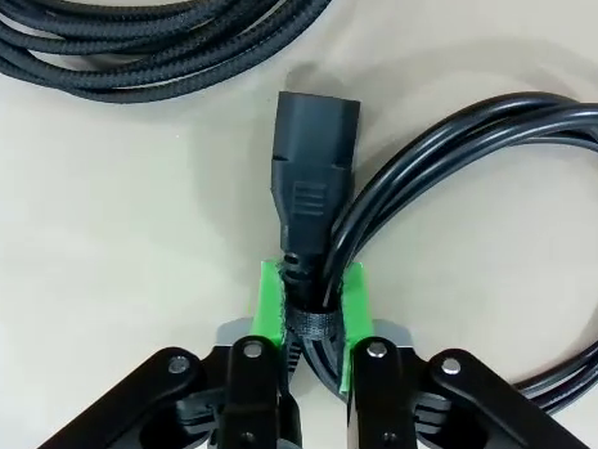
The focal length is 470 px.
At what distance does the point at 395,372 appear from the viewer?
10.1 cm

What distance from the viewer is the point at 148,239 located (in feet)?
0.508

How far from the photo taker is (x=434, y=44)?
0.121 meters

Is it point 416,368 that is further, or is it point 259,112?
point 259,112

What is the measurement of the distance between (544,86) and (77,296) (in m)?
0.183

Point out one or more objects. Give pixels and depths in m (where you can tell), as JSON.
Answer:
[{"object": "power cord", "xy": [524, 215]}, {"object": "plug", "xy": [317, 162], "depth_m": 0.125}, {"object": "braided coil", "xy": [139, 13], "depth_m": 0.118}]

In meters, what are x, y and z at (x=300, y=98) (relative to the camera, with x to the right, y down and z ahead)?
(0.000, -0.033, 0.119)

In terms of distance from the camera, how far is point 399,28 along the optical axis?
120 millimetres

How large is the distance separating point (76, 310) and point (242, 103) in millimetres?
110

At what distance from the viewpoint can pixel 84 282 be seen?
0.165 meters

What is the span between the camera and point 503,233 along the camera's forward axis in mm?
150

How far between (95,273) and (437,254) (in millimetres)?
124

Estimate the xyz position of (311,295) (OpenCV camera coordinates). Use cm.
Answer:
(0.4, 2.2, 14.3)

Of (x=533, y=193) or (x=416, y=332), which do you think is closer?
(x=533, y=193)

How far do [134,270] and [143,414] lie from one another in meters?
0.080

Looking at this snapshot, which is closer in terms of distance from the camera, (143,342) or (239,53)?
(239,53)

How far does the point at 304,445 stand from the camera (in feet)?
0.684

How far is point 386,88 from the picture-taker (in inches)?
5.05
